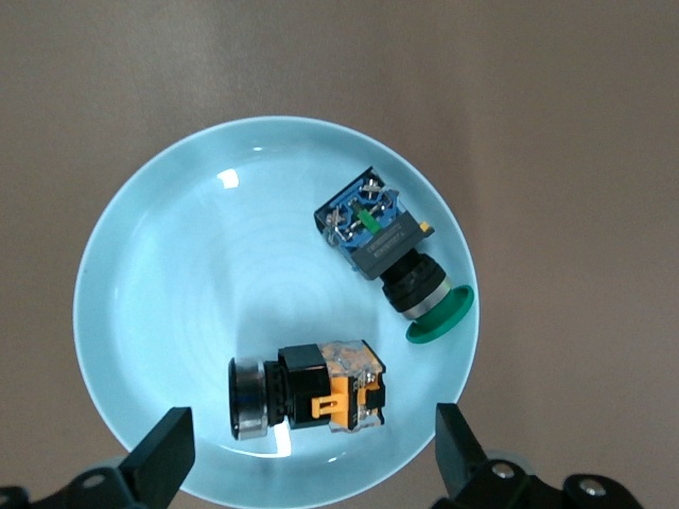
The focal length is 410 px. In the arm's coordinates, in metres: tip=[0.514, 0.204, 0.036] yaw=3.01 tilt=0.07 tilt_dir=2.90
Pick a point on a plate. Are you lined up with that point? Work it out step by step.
Plate: at (127, 244)
Going straight down, the gripper lands at: (317, 407)
Offset right in the picture ~ -0.086 m
Offset up in the picture ~ 0.068 m
Picture right, in the arm's axes = (cos(yaw), sin(yaw)) = (cos(3.01), sin(3.01)) = (-0.991, 0.131)
Picture up, in the arm's axes = (-sin(yaw), cos(yaw)) = (-0.131, -0.991)
Move = offset right * picture right + offset up * picture up = -0.086 * (-0.991, 0.131) + 0.068 * (-0.131, -0.991) = (0.076, -0.079) m
New position = tip + move = (0.514, 0.204) + (0.076, -0.079) = (0.590, 0.125) m
Distance to move = sqrt(0.076**2 + (-0.079)**2) = 0.110 m
Lined up (within 0.02 m)? 0.110 >= 0.02, so no
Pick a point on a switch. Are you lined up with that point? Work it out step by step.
Switch: at (317, 387)
Going straight down, the gripper lands at: (317, 407)
Offset right in the picture ~ 0.001 m
Offset up in the picture ~ 0.008 m
Picture right, in the arm's axes = (cos(yaw), sin(yaw)) = (cos(3.01), sin(3.01)) = (-0.991, 0.131)
Picture up, in the arm's axes = (-sin(yaw), cos(yaw)) = (-0.131, -0.991)
Move = offset right * picture right + offset up * picture up = 0.001 * (-0.991, 0.131) + 0.008 * (-0.131, -0.991) = (-0.002, -0.008) m
New position = tip + move = (0.514, 0.204) + (-0.002, -0.008) = (0.512, 0.196) m
Distance to move = sqrt((-0.002)**2 + (-0.008)**2) = 0.008 m
Lined up (within 0.02 m)? 0.008 < 0.02, so yes
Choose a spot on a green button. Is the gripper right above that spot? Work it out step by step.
Green button: at (376, 238)
Going straight down, the gripper lands at: (317, 407)
Offset right in the picture ~ 0.027 m
Offset up in the picture ~ 0.070 m
Picture right, in the arm's axes = (cos(yaw), sin(yaw)) = (cos(3.01), sin(3.01)) = (-0.991, 0.131)
Picture up, in the arm's axes = (-sin(yaw), cos(yaw)) = (-0.131, -0.991)
Move = offset right * picture right + offset up * picture up = 0.027 * (-0.991, 0.131) + 0.070 * (-0.131, -0.991) = (-0.036, -0.066) m
New position = tip + move = (0.514, 0.204) + (-0.036, -0.066) = (0.478, 0.138) m
Distance to move = sqrt((-0.036)**2 + (-0.066)**2) = 0.075 m
Lined up (within 0.02 m)? 0.075 >= 0.02, so no
